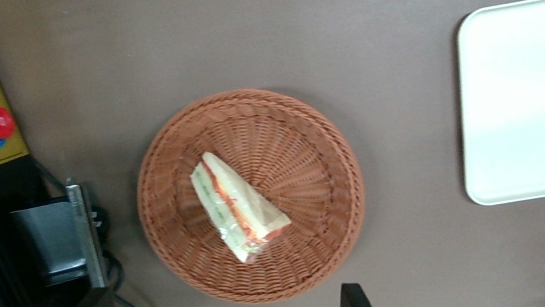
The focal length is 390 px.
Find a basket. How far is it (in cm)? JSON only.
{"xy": [277, 141], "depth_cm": 52.1}
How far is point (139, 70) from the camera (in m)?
0.513
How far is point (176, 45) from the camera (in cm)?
50.4
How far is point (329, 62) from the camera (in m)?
0.506
